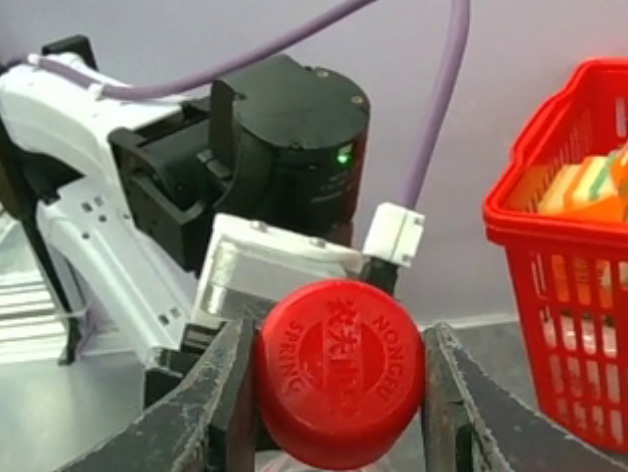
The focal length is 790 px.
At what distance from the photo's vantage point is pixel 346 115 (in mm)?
314

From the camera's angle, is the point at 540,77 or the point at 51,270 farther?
the point at 51,270

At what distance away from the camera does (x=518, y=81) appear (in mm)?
774

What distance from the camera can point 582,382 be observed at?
23.73 inches

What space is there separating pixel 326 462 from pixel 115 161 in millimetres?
316

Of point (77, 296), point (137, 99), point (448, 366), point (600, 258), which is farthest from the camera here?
point (77, 296)

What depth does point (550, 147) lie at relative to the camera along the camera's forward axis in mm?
654

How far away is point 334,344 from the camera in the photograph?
5.37 inches

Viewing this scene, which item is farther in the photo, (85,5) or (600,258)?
(85,5)

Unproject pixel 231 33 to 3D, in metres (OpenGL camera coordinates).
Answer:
(-0.079, 0.197, -0.772)

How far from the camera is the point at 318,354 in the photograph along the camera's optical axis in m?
0.135

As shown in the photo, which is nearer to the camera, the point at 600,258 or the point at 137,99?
the point at 137,99

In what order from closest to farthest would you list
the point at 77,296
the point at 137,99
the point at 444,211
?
1. the point at 137,99
2. the point at 444,211
3. the point at 77,296

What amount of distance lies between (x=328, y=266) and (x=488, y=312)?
0.693 metres

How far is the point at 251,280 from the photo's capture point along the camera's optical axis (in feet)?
0.803

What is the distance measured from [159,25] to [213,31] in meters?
0.053

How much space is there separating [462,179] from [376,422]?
71.9 cm

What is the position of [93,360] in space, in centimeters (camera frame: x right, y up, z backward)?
(-24.6, -13.9, -89.0)

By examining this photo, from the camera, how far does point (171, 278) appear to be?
22.76 inches

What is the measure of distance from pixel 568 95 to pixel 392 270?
50.7 cm

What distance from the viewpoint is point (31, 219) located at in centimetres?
60.8

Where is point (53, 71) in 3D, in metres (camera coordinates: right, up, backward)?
(-0.173, 0.109, -0.532)

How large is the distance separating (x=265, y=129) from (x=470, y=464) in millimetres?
224
